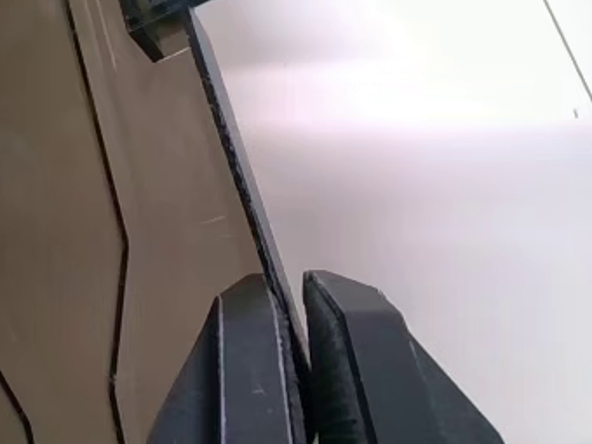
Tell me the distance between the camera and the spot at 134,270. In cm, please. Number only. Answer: 12.5
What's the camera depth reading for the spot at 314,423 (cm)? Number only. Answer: 7.7
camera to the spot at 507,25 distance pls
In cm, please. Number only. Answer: 25.7
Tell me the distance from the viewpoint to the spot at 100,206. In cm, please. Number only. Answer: 13.0
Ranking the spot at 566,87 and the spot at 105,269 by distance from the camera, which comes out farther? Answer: spot at 566,87
